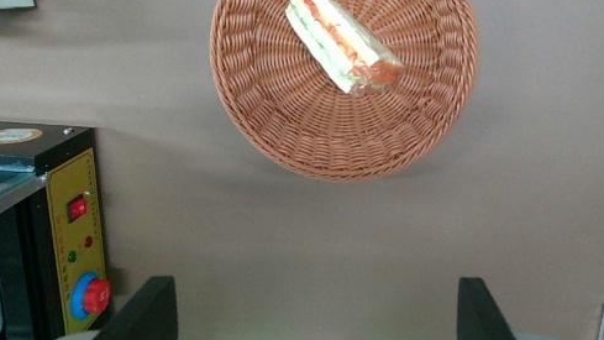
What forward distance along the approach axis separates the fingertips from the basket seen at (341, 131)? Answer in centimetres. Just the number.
42.9
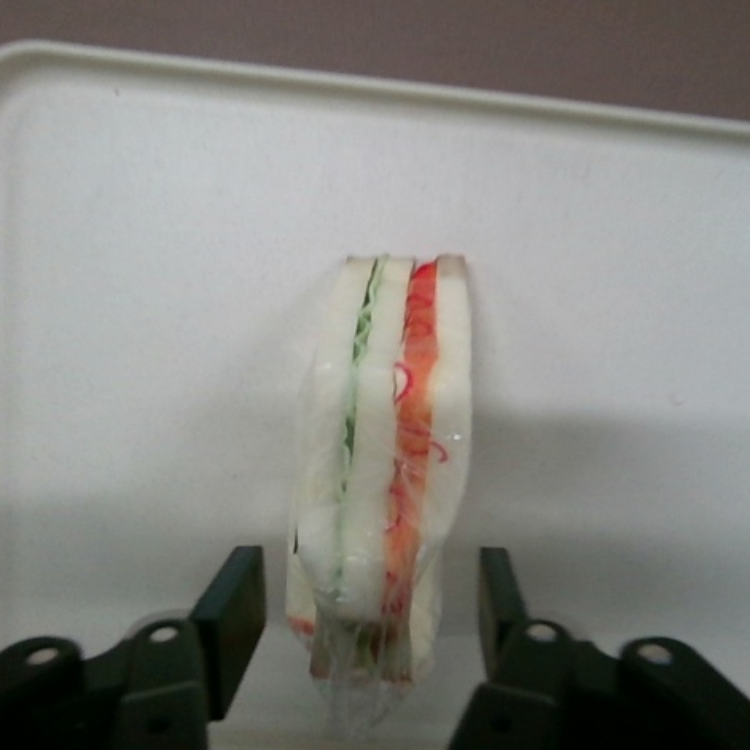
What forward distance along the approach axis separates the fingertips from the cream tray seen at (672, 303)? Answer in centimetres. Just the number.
9.6
